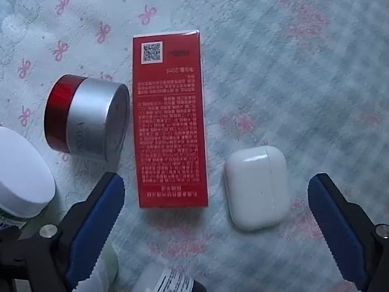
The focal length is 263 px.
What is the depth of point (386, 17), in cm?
20.6
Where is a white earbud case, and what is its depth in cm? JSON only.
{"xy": [257, 187], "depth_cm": 17.5}
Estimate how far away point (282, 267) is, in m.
0.183
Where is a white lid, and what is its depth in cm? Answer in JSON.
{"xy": [5, 182], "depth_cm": 11.7}
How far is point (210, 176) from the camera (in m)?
0.186
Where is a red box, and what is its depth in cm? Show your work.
Pixel: (172, 123)
Endpoints: (164, 34), (173, 207)
Apparent span = √((173 - 164)² + (207 - 34)²) = 173 px
Actual span ≈ 10.4 cm
Depth = focal length × actual span / apparent span = 263 × 10.4 / 173 = 15.8 cm
